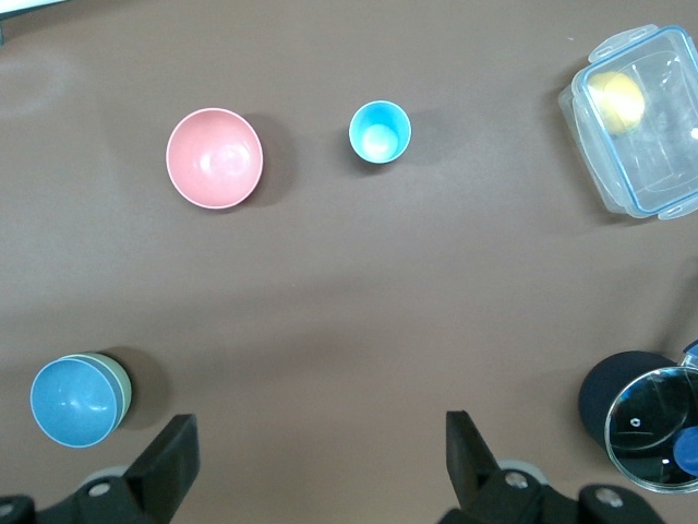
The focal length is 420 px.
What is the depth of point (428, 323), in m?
0.626
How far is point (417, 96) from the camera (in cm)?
59.3
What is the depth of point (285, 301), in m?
0.638
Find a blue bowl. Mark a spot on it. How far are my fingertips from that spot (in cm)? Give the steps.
Where the fingertips would meet: pixel (323, 417), depth: about 16.4 cm
Blue bowl: pixel (73, 402), depth: about 64.3 cm
Forward = object depth - fingertip depth = 64.3 - 16.4 = 47.9 cm
Right of the fingertips: about -41.7 cm
Down from the fingertips: about 15.3 cm
Total distance = sqrt(forward^2 + right^2 + down^2) = sqrt(47.9^2 + (-41.7)^2 + 15.3^2) = 65.3 cm
